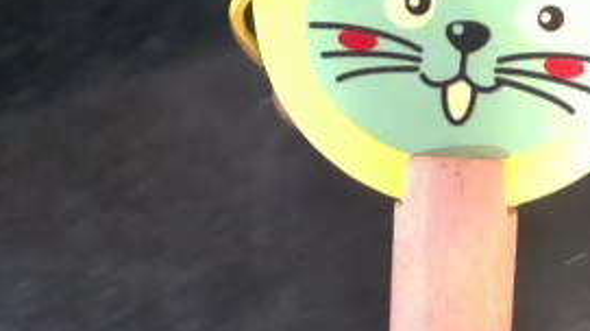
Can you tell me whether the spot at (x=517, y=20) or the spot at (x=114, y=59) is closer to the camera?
The spot at (x=517, y=20).
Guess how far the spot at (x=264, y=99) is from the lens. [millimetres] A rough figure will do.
242 mm.
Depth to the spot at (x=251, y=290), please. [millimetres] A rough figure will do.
231 mm.
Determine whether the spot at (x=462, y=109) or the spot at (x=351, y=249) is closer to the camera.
The spot at (x=462, y=109).
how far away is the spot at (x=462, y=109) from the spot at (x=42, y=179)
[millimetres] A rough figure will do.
203 mm.
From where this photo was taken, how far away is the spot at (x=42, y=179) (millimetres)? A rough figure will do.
254 mm.
